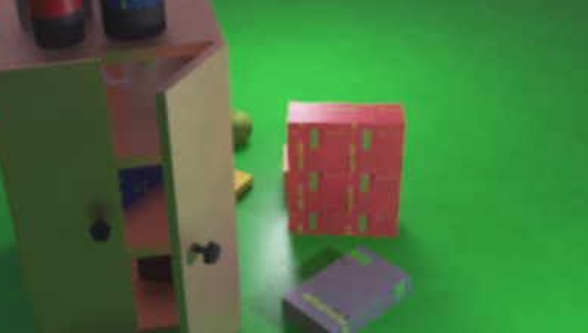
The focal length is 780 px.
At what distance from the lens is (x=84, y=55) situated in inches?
33.46

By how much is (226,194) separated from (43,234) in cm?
23.5

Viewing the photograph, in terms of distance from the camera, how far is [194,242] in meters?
0.915

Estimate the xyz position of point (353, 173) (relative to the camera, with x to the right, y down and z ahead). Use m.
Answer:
(0.089, 0.010, 1.230)

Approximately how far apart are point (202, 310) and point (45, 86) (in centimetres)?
34.2

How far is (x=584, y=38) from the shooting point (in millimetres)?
1921

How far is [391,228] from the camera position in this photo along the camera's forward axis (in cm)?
128.4

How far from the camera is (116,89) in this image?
1.086 metres

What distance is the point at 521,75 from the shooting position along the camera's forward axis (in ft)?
5.795

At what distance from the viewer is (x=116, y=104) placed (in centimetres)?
104.8

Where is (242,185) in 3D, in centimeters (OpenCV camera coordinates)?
(-9.2, 3.3, 137.0)

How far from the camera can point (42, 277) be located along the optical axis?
3.239 ft

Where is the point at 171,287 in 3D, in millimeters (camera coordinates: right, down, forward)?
(-183, 181, 1163)

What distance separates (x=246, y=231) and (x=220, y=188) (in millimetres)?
366

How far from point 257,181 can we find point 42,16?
65.1 cm

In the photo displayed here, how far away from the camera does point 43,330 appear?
3.398 feet
